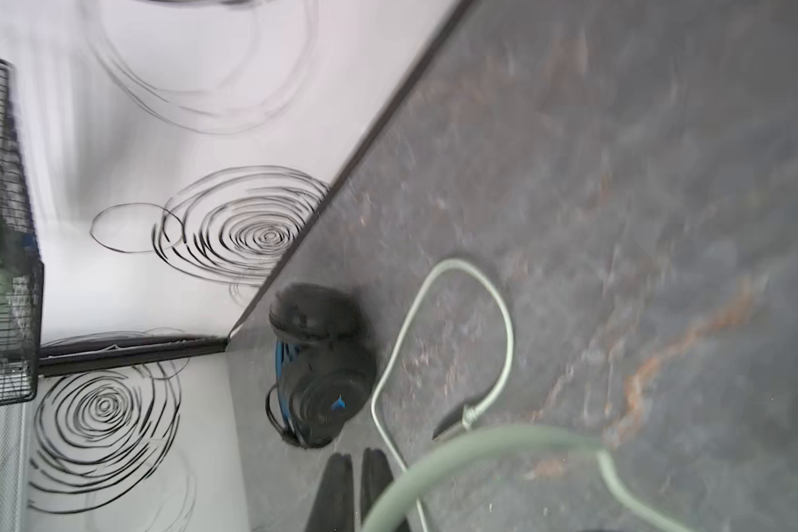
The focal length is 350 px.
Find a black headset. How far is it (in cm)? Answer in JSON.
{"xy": [326, 387], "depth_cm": 34.6}
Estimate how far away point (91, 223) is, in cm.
46.4
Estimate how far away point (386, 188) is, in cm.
38.2
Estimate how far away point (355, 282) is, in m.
0.428
